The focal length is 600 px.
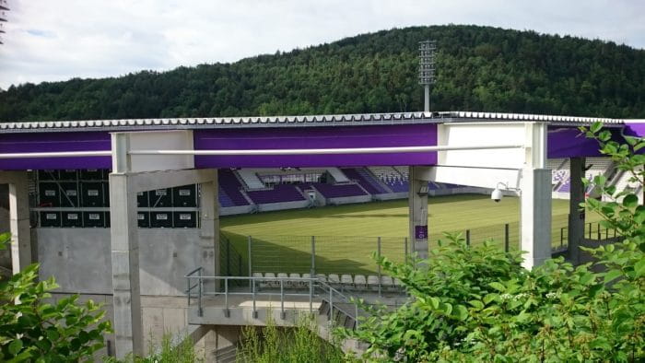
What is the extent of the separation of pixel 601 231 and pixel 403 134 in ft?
72.7

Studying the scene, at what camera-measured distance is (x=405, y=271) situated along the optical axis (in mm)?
5465

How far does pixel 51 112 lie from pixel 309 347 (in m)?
58.7

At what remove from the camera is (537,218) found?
938cm

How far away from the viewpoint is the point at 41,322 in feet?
12.2

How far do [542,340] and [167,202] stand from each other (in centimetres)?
1499

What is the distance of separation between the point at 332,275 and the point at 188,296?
509 cm

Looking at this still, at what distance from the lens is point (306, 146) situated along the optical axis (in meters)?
13.6

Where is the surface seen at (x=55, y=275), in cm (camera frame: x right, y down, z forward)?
(-810, 284, 1819)

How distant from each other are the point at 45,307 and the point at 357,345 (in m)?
9.54

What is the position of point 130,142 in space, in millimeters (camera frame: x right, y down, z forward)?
(-3619, -738, 11281)

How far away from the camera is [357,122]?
13.2 meters

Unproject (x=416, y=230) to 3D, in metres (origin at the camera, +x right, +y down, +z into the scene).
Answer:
(2.54, 1.34, 16.27)

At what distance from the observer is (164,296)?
17.1 metres

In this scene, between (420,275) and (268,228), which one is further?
(268,228)

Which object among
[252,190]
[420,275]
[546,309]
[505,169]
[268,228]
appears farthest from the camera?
[252,190]

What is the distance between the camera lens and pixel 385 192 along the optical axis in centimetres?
6100

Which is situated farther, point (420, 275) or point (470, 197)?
point (470, 197)

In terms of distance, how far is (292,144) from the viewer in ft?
44.6

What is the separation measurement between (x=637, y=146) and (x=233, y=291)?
46.5ft

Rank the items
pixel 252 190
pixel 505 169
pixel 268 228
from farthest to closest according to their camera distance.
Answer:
pixel 252 190 > pixel 268 228 > pixel 505 169

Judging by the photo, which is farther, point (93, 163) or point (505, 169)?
point (93, 163)

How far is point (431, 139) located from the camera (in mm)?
12977
